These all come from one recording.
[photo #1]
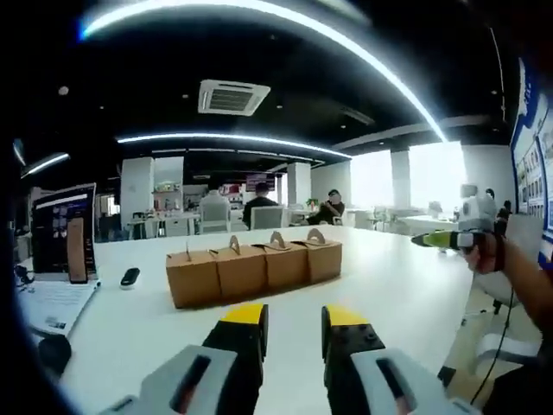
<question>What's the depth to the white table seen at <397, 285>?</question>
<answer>The range from the camera to the white table seen at <397, 285> is 0.35 metres.</answer>
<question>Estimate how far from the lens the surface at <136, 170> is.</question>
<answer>From where the picture was taken, the surface at <136, 170> is about 3.44 metres away.</answer>
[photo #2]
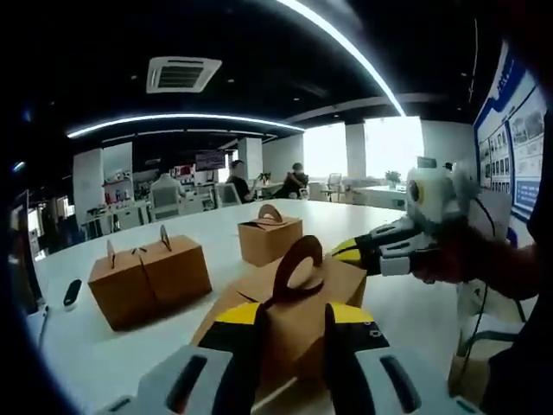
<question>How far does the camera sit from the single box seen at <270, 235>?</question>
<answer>The single box seen at <270, 235> sits 0.32 metres from the camera.</answer>
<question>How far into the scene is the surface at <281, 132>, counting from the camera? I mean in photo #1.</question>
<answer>Relative to the camera, the surface at <281, 132> sits at a depth of 3.90 metres.</answer>
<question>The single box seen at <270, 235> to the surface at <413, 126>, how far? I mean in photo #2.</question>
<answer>Measured in 3D, the distance from the single box seen at <270, 235> to the surface at <413, 126> is 4.45 metres.</answer>
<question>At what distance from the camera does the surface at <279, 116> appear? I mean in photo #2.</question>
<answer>The surface at <279, 116> sits 4.22 metres from the camera.</answer>
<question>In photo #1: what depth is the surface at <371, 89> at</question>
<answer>The z-distance from the camera to the surface at <371, 89> is 2.07 metres.</answer>
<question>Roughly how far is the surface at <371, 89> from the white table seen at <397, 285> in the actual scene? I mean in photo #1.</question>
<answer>Taking depth into account, the surface at <371, 89> and the white table seen at <397, 285> are 2.97 metres apart.</answer>
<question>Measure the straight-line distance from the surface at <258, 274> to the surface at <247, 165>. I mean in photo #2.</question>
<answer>In the real scene, the surface at <258, 274> and the surface at <247, 165> are separated by 5.65 metres, point to point.</answer>
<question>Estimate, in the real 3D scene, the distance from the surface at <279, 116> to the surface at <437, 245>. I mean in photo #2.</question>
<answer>Measured in 3D, the distance from the surface at <279, 116> to the surface at <437, 245> is 4.98 metres.</answer>
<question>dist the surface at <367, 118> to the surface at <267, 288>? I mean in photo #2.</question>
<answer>From the surface at <367, 118> to the surface at <267, 288> it is 4.85 metres.</answer>
